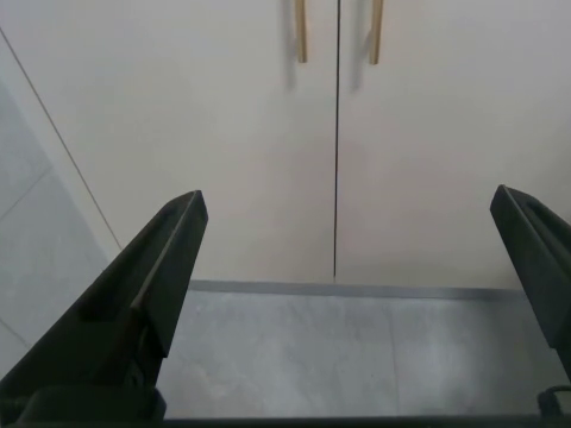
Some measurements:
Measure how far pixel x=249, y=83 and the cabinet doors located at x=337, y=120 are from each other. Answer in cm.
12.5 centimetres
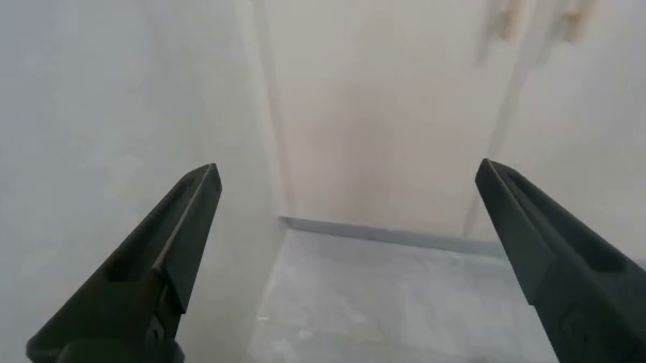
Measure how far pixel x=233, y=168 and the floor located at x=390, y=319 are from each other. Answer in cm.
48.2 centimetres
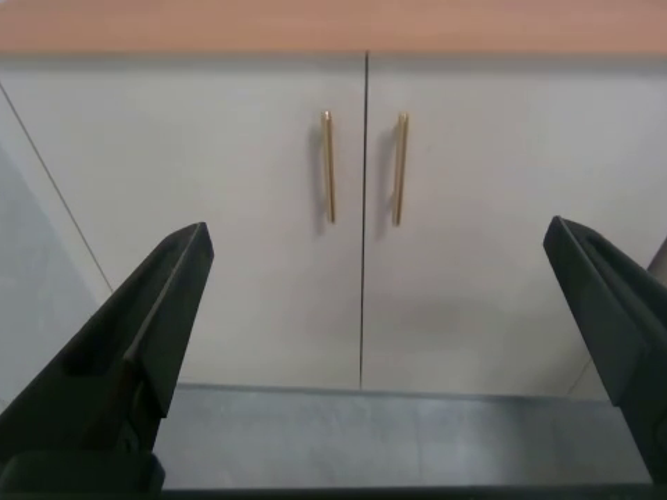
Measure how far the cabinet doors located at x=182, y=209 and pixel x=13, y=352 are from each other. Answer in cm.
28.6 centimetres
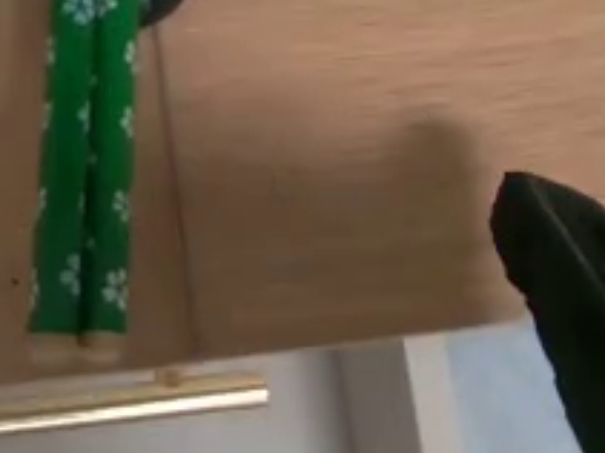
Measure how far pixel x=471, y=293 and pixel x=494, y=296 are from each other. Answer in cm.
0.4 centimetres
